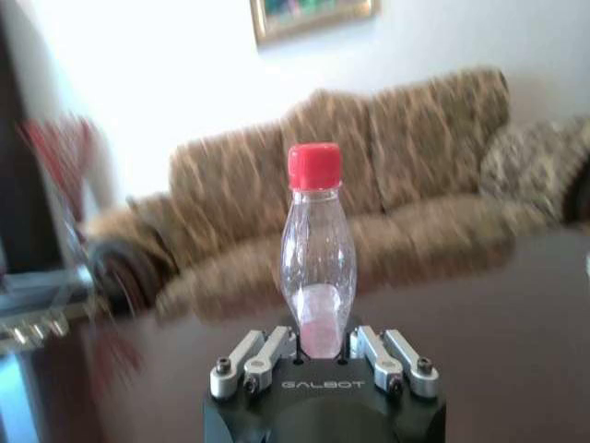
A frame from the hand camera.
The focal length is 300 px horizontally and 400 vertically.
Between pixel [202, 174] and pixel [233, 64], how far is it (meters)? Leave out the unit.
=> 0.65
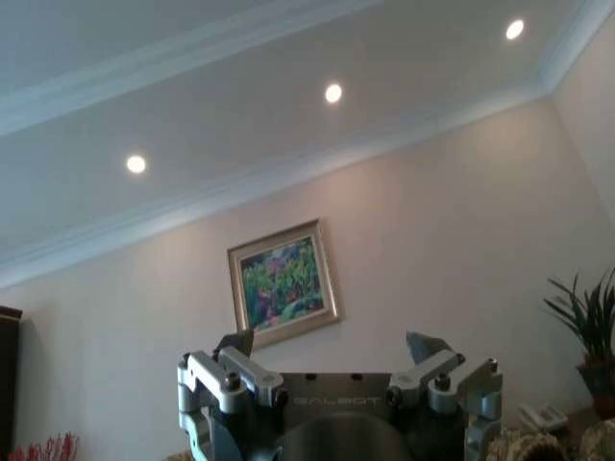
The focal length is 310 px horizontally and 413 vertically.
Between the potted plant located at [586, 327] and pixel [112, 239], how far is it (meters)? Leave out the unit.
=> 3.63
